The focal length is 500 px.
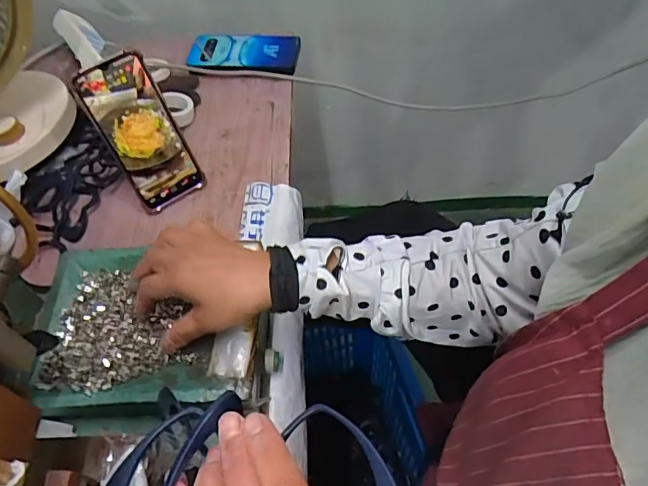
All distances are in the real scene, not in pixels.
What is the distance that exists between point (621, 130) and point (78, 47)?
3.892 feet

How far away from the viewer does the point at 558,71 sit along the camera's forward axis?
1048mm

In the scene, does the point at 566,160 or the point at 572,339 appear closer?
the point at 572,339

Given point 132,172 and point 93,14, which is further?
point 93,14

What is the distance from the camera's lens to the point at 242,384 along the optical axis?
396 mm

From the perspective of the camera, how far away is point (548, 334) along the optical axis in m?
0.287

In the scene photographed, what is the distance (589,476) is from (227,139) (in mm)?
541

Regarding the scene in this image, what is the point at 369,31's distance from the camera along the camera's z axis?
1.025 meters

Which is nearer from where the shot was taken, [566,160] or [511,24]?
[511,24]

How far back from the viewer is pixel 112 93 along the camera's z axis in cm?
51.9

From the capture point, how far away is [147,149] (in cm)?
55.8

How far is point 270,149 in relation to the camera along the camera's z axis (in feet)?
2.067

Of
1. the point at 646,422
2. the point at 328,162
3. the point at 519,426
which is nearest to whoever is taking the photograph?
the point at 646,422

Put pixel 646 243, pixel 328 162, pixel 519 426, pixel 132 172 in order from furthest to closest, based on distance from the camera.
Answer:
1. pixel 328 162
2. pixel 132 172
3. pixel 519 426
4. pixel 646 243

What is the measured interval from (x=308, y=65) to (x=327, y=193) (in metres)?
0.397

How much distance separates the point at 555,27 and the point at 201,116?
0.733m

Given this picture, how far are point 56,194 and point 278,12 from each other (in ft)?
2.044

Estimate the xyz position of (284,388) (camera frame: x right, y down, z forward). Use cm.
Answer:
(-3.7, 13.5, 46.4)

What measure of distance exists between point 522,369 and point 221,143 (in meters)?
0.476

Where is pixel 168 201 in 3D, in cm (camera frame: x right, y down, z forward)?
(-18.4, -4.9, 59.2)

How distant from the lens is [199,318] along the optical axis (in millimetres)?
393

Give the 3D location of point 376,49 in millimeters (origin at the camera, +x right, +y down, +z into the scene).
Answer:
(111, -412, 1065)

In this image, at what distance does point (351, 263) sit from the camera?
40.0cm
